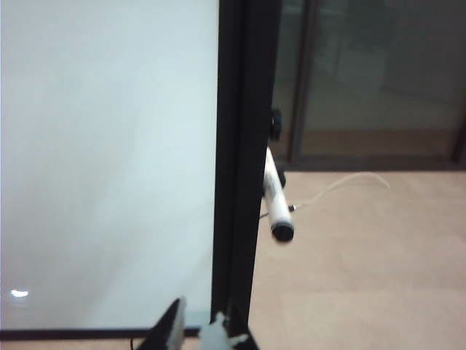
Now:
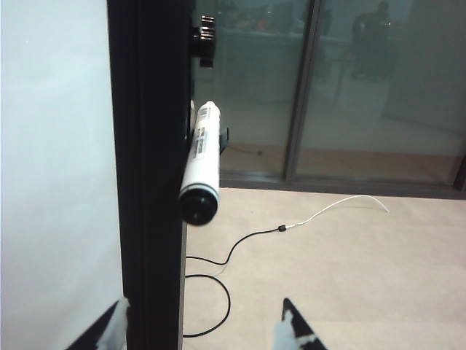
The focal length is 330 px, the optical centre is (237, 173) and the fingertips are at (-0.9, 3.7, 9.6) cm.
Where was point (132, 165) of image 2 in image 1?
[227, 202]
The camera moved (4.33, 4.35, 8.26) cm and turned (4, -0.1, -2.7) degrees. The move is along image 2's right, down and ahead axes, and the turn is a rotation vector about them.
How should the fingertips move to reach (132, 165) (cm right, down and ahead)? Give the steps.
Same point in image 1: (227, 202)
Lens distortion: small
With the camera's turn undone = (227, 202) rotated by (-4, 0.1, 2.7) degrees = (226, 225)
Parallax in x = 226 - 132 = 94 px
Pixels from centre = 226 - 237 = -11 px
Depth = (focal length × move right - pixels from centre × move ahead) / parallax = (330 × 4.33 - (-11) × 8.26) / 94 = (1428.9 - (-90.86)) / 94 = 1519.76 / 94 = 16.2 cm
Right of the camera = (x - centre x) × depth / focal length = (132 - 237) × 16.2 / 330 = -5.2 cm
Down from the camera = (y - centre y) × depth / focal length = (165 - 173) × 16.2 / 330 = -0.4 cm
Offset = (right, down, depth) - fingertips = (-5.2, -0.4, 16.2) - (-0.9, 3.7, 9.6) = (-4.3, -4.1, 6.6) cm
Is that point where the fingertips would close? no
